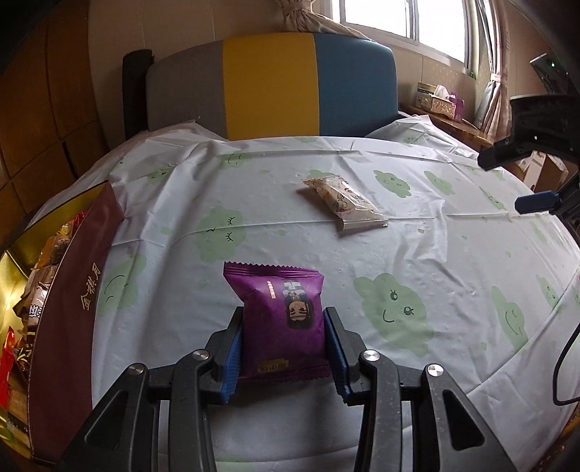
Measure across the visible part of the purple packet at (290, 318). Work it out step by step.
Physical size ≈ 3.7 cm
Edge pixels: (242, 322), (322, 316)
Size in pixels = √((322 - 242)² + (322 - 316)²) = 80 px
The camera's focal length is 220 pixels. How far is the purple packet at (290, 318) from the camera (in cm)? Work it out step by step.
Depth = focal length × physical size / size in pixels = 220 × 3.7 / 80 = 10.2 cm
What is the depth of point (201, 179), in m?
0.27
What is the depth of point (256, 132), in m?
0.81
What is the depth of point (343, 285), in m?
0.14
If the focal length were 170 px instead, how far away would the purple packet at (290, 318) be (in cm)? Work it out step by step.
Depth = focal length × physical size / size in pixels = 170 × 3.7 / 80 = 7.9 cm
